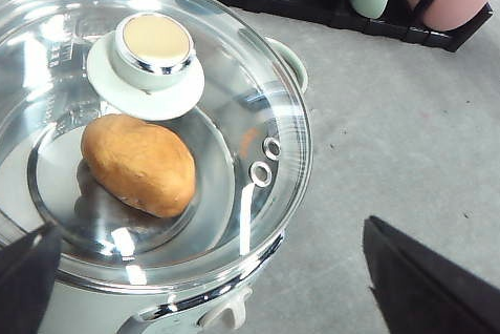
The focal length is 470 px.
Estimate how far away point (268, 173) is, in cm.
31.7
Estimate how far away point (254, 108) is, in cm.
38.1
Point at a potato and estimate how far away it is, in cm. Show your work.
Location: (140, 162)
Opposite edges: (82, 140), (194, 185)
Size in the image = √((194 − 82)² + (185 − 140)²) = 121 px
True size ≈ 8.7 cm
Distance = focal length × true size ÷ size in the image = 470 × 8.7 ÷ 121 = 33.8 cm
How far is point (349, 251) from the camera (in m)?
0.46
